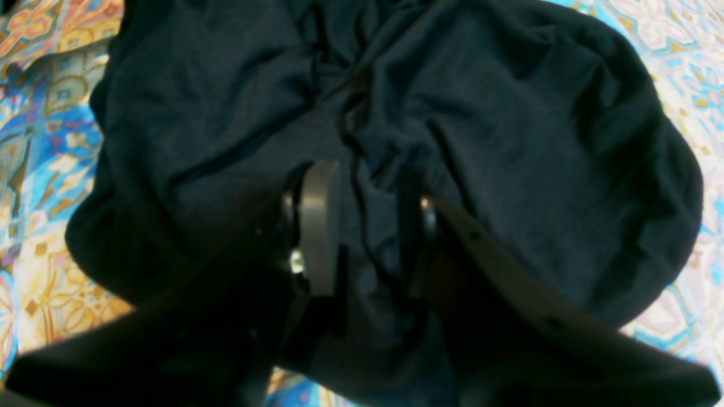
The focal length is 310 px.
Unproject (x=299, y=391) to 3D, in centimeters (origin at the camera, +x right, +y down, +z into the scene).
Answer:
(-2.8, 8.3, 13.7)

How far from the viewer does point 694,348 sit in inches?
6.24

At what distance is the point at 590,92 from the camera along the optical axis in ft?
0.617

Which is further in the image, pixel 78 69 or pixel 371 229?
pixel 78 69

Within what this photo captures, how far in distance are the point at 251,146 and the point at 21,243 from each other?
144 mm

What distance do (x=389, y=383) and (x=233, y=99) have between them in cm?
16.5

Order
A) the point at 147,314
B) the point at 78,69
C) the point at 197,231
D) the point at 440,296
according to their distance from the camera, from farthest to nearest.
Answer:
the point at 78,69 → the point at 197,231 → the point at 440,296 → the point at 147,314

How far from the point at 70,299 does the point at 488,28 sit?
28.6cm

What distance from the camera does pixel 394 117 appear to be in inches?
7.20

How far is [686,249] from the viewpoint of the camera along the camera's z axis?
0.507 feet

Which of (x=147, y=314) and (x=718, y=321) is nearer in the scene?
(x=147, y=314)

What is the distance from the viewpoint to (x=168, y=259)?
0.142 metres

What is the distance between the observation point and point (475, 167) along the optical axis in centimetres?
17.4

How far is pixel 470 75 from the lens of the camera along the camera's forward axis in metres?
0.195

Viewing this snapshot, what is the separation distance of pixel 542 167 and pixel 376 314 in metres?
0.130

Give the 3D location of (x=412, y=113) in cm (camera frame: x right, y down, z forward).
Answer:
(3.1, -5.6, 19.0)

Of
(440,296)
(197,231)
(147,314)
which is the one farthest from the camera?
(197,231)

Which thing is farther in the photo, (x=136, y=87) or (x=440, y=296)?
(x=136, y=87)

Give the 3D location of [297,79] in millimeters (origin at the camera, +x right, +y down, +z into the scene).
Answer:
(-38, -73, 182)

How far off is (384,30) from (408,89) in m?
0.044

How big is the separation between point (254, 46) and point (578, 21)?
207mm

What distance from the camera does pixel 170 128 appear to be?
0.169 meters

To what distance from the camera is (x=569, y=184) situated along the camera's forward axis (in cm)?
17.7
